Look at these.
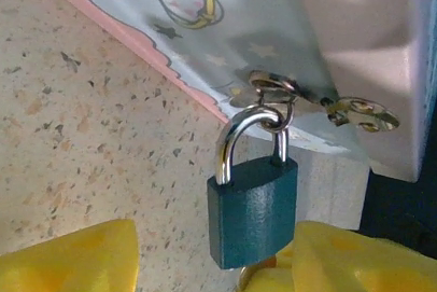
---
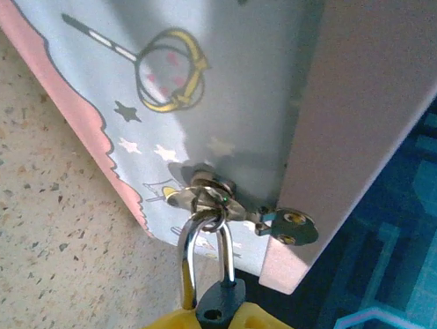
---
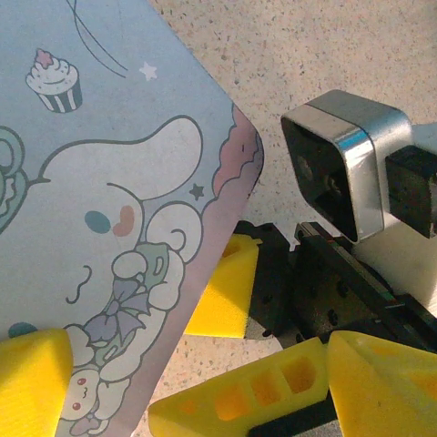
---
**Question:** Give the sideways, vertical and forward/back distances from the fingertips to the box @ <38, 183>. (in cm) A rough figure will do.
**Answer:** 4 centimeters left, 4 centimeters up and 2 centimeters forward to reach the box @ <38, 183>.

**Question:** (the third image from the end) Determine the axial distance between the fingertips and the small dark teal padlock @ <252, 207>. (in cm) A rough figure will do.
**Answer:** Close to 1 centimeter.

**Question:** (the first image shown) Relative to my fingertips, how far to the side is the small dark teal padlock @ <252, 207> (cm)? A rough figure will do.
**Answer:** 1 centimeter right, approximately.

